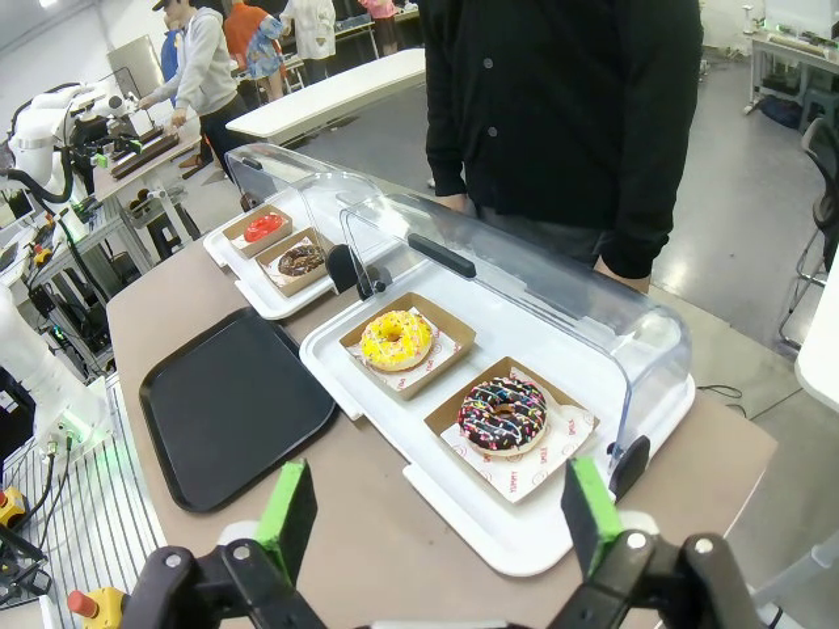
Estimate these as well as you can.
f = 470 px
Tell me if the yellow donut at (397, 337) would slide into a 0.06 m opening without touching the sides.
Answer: no
